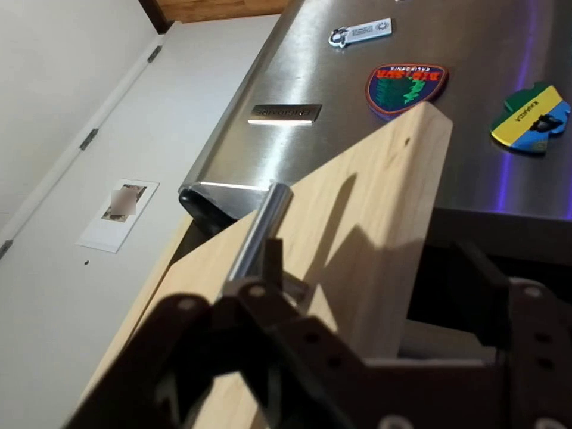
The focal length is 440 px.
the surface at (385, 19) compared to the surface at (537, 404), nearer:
The surface at (537, 404)
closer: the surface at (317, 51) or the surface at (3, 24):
The surface at (317, 51)
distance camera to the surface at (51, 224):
186 centimetres
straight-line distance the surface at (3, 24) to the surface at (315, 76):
199 centimetres
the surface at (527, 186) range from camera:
33 centimetres
